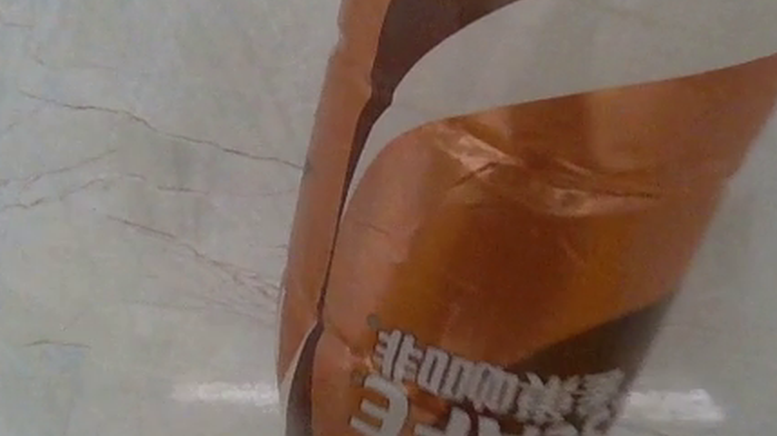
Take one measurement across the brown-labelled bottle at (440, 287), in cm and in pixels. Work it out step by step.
Actual size ≈ 5.1 cm
Edge pixels: (291, 249), (650, 342)
Size in the image = √((650 - 291)² + (342 - 249)²) = 371 px
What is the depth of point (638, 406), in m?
0.14
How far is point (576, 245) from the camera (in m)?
0.08
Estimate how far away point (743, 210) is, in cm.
13.0
